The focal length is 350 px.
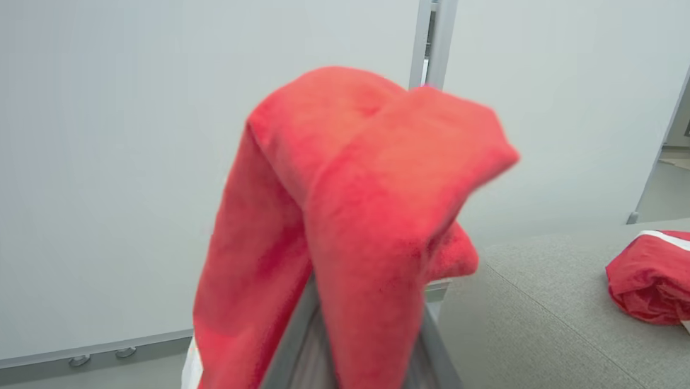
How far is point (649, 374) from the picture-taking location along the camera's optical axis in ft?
1.174

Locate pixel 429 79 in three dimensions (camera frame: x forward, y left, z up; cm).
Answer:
(77.4, -18.5, 24.7)

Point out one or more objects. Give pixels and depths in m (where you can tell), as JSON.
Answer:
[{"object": "white wall", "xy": [38, 140], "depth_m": 0.561}, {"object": "held red garment", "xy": [358, 210]}]

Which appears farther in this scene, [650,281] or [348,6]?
[348,6]

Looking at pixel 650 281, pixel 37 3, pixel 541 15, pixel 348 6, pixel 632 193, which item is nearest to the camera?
pixel 650 281

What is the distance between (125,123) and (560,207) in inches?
45.74

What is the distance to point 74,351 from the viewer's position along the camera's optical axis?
2.220 ft

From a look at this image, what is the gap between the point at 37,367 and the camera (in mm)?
697

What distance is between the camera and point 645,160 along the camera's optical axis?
1.147 metres

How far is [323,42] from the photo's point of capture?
2.215 ft

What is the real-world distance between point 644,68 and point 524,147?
46.9 cm

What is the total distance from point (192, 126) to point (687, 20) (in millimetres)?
1400

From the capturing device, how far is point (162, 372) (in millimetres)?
724

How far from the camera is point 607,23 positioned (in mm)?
897

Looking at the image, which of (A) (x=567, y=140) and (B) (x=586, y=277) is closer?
(B) (x=586, y=277)

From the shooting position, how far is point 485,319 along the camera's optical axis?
54.7 cm

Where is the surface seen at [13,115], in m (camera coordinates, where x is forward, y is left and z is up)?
(0.539, 0.519, 0.125)

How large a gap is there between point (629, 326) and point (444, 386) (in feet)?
1.696
